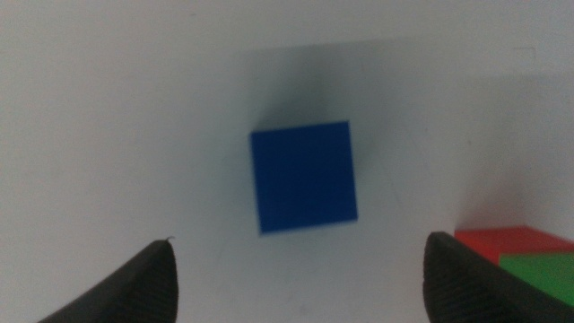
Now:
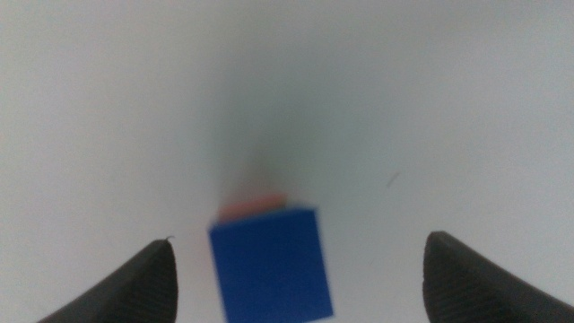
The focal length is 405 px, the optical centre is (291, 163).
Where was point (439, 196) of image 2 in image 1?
out of view
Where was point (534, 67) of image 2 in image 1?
out of view
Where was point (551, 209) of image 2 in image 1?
out of view
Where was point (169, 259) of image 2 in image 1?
on the gripper
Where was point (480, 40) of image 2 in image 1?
out of view
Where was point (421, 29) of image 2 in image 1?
out of view
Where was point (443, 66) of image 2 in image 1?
out of view
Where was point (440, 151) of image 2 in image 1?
out of view
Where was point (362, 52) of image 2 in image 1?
out of view
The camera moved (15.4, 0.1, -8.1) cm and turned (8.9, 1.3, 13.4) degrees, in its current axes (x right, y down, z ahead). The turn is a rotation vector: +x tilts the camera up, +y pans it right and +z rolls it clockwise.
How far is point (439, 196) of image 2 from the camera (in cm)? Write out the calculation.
In image 1: out of view, so can't triangulate
Depth ≈ 35.0 cm
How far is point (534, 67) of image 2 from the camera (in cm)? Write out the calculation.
In image 1: out of view, so can't triangulate
Depth ≈ 36.9 cm
